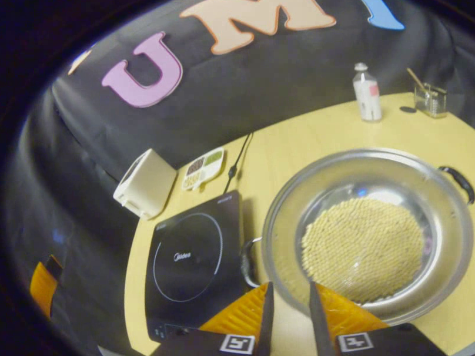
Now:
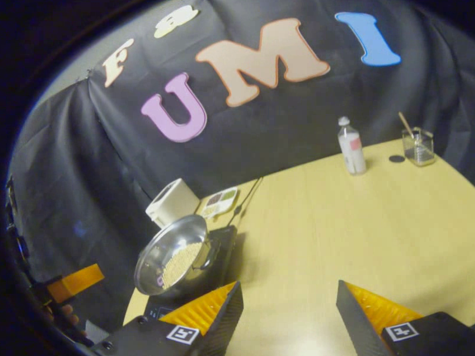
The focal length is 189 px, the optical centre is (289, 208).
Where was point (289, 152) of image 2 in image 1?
[285, 102]
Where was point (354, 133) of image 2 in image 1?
[372, 79]
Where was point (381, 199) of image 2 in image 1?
[411, 149]
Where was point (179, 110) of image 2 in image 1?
[148, 70]
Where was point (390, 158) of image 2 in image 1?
[401, 109]
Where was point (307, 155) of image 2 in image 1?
[305, 106]
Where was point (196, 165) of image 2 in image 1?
[168, 129]
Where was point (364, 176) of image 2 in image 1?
[382, 124]
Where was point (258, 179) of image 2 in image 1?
[249, 135]
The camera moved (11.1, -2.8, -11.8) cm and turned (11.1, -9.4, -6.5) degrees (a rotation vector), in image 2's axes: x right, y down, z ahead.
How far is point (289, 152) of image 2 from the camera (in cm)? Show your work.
In image 1: (285, 102)
Lens distortion: too large to triangulate
Depth: about 68.0 cm
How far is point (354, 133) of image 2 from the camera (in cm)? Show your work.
In image 1: (372, 79)
Lens distortion: too large to triangulate
Depth: about 45.7 cm
